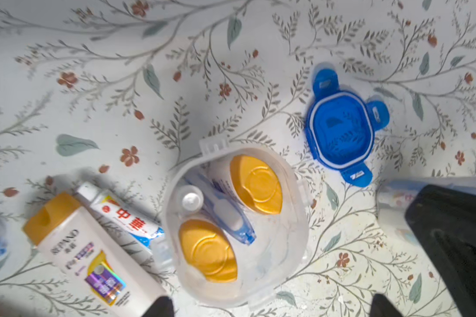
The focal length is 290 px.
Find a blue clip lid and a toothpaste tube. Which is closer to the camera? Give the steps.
Blue clip lid: at (342, 120), depth ≈ 33.7 cm
Toothpaste tube: at (133, 222), depth ≈ 24.8 cm
Comparison: 24.8 < 33.7
Closer: toothpaste tube
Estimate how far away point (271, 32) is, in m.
0.320
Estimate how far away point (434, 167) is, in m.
0.374
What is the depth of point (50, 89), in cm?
25.2
